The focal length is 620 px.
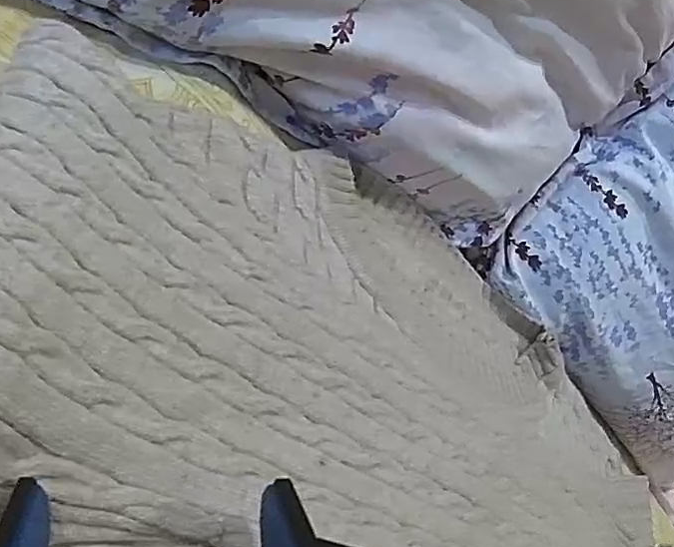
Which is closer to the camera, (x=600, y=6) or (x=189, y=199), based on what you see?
(x=189, y=199)

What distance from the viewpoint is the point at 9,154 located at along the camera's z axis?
13.4cm

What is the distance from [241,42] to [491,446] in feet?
0.671

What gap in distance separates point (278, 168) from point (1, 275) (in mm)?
144

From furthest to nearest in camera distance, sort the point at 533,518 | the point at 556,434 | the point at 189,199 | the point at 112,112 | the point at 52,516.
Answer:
the point at 556,434 → the point at 533,518 → the point at 189,199 → the point at 112,112 → the point at 52,516

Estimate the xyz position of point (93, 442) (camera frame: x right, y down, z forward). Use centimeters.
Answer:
(-5.1, 3.6, 12.0)

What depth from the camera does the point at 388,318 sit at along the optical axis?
0.259m

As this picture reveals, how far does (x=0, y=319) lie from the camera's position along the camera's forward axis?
112 millimetres

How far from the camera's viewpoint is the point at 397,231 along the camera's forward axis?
1.013 feet

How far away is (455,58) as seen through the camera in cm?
26.8

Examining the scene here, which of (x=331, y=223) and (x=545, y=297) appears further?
(x=545, y=297)

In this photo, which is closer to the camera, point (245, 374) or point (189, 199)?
point (245, 374)

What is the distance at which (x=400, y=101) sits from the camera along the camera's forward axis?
272 mm

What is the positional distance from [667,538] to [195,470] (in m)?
0.598

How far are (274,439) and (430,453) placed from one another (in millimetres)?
83

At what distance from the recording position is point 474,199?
32.1 centimetres

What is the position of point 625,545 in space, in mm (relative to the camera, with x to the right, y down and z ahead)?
(194, 156, 331)

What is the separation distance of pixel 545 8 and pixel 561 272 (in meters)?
0.154

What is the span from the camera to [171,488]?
130 mm

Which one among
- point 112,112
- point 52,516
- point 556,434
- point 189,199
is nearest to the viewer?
point 52,516

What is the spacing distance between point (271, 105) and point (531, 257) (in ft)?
0.593

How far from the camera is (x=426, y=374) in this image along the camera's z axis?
260mm

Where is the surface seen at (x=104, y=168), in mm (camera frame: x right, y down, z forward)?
(-62, -30, 159)
